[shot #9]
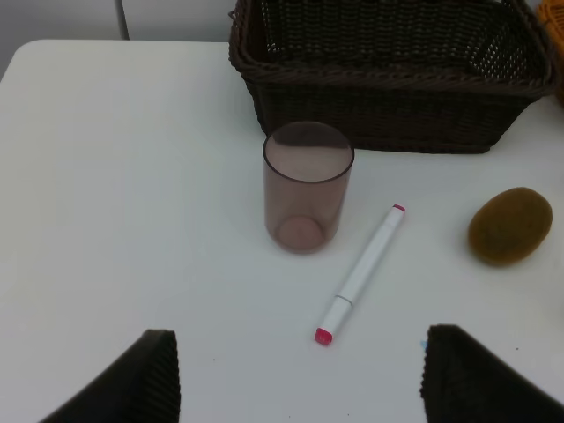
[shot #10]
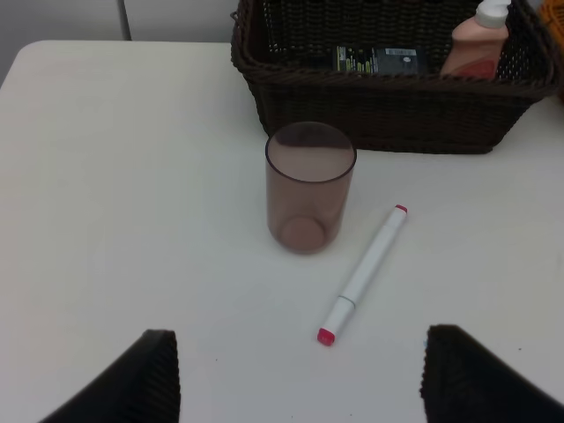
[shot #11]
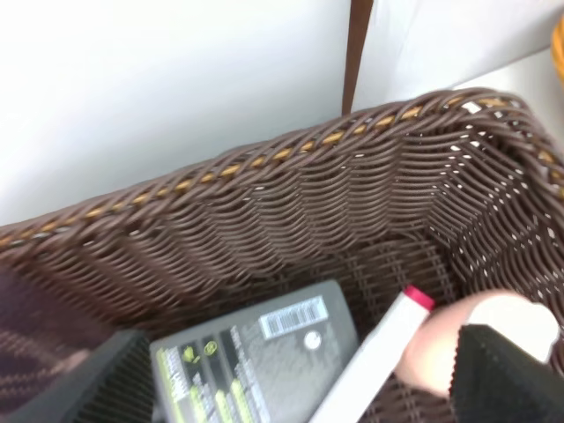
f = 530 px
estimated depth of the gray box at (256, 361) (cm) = 26
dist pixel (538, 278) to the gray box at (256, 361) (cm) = 13
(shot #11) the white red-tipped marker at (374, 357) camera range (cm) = 23
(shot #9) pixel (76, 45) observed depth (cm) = 67
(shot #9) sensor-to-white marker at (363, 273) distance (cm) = 45
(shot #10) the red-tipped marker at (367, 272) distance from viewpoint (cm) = 43
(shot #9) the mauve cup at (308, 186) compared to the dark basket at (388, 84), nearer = mauve cup
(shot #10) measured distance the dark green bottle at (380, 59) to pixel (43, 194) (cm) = 36
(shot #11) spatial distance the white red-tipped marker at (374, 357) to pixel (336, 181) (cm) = 8
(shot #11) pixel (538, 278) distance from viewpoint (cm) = 24
